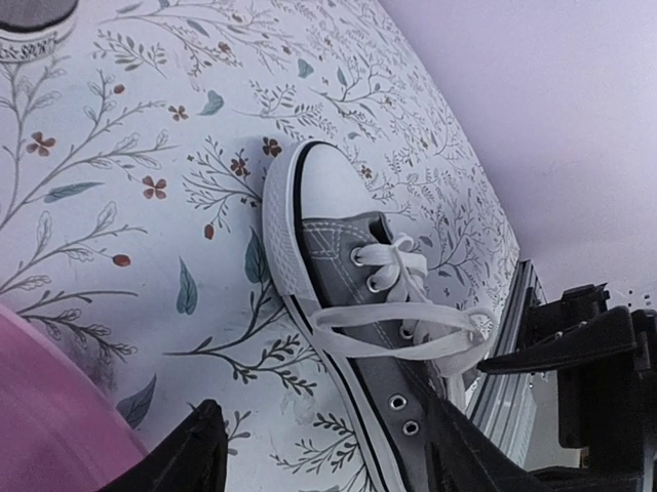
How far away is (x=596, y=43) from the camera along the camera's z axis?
456 millimetres

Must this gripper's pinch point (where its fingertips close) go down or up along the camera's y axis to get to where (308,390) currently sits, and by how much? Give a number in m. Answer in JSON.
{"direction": "down", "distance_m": 0.029}

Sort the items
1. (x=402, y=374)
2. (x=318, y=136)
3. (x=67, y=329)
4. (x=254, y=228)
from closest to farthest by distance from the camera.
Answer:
(x=67, y=329), (x=402, y=374), (x=254, y=228), (x=318, y=136)

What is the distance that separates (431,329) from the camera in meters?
0.156

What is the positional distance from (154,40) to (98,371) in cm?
19.9

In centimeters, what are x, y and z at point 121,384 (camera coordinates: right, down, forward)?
(-8.1, 5.7, 11.6)

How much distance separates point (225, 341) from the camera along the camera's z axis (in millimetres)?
156

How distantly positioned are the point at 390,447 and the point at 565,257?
2.212ft

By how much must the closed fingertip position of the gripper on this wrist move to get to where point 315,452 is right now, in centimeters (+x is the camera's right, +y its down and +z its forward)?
(-0.6, 6.2, 7.1)

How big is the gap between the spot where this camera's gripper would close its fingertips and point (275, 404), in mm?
78

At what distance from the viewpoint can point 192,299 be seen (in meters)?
0.153

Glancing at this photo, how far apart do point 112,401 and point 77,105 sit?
14.1 centimetres

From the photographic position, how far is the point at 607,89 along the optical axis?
18.74 inches

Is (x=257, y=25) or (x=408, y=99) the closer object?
(x=257, y=25)

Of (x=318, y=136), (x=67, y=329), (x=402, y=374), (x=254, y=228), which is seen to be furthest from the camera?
(x=318, y=136)

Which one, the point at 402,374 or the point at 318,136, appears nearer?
the point at 402,374

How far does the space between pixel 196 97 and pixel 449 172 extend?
1.222ft

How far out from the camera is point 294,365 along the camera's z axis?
17.9cm

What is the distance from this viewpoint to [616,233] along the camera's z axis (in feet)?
1.807

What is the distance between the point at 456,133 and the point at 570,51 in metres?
0.306

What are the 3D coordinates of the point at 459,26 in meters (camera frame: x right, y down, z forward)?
(0.283, -0.454, 0.607)

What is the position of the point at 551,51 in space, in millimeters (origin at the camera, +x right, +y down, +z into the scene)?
(443, -371, 517)

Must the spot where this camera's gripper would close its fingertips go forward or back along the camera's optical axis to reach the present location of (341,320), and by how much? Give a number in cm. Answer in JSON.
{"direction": "forward", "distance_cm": 6.1}

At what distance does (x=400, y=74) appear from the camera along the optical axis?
1.631 feet

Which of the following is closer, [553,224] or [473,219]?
[473,219]

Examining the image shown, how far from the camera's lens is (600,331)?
0.410ft

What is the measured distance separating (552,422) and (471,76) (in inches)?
27.31
